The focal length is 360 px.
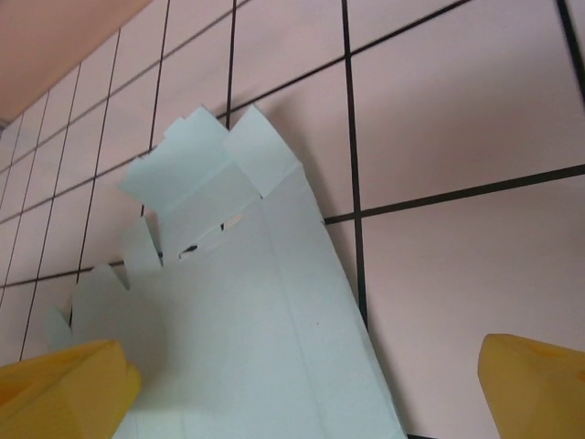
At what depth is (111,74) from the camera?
421 mm

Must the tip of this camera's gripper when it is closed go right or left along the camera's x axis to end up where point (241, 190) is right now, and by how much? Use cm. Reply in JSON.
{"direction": "left", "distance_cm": 3.6}

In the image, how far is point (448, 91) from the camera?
0.173 metres

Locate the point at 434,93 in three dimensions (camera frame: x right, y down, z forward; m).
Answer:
(0.070, -0.064, 0.176)

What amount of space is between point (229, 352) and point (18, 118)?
0.644 metres

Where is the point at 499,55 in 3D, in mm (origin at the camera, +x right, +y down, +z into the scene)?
(94, -76, 162)

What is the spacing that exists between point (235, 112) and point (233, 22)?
91 mm

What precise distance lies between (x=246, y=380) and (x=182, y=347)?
61 millimetres

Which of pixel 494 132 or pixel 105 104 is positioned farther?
pixel 105 104

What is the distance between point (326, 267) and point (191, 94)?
8.10 inches

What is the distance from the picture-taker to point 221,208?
0.249 meters

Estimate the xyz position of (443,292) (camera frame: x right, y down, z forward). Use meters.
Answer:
(0.064, 0.029, 0.152)

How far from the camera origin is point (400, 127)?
0.600ft

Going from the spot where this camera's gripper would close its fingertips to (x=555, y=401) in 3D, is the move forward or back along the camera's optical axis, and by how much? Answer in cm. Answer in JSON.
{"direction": "back", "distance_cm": 2.7}

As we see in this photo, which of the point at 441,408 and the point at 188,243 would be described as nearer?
the point at 441,408

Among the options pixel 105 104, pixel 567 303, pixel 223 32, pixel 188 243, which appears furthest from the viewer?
pixel 105 104

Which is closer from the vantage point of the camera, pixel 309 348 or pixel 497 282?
pixel 497 282

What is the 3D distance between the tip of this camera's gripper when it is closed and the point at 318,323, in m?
0.093

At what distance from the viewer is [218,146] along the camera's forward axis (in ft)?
0.823

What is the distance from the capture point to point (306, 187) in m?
0.210

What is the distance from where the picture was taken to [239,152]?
23.5 centimetres

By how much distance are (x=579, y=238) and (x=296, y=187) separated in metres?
0.135

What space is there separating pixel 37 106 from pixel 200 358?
0.553 m

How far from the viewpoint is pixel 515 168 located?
0.147 metres

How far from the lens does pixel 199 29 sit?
325mm

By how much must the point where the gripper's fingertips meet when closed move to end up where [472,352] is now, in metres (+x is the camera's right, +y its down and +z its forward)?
(0.069, 0.016, 0.048)

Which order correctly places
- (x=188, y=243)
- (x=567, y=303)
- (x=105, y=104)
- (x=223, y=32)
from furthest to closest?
(x=105, y=104) > (x=223, y=32) > (x=188, y=243) > (x=567, y=303)
